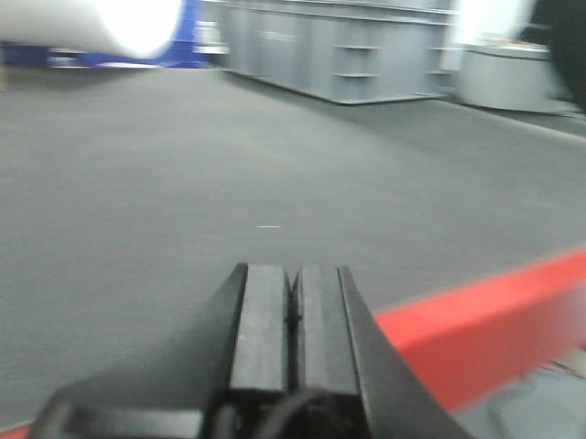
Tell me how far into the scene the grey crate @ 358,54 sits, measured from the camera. I'd estimate 97.3 centimeters.
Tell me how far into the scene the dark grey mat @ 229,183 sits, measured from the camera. I'd estimate 52.6 centimeters.
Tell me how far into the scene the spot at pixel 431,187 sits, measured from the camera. I'd estimate 57.1 centimeters.
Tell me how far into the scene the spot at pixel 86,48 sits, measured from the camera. I'd estimate 110.0 centimeters.
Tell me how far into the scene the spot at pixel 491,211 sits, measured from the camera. I'd estimate 51.2 centimeters.
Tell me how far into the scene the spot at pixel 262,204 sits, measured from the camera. I'd estimate 47.6 centimeters.
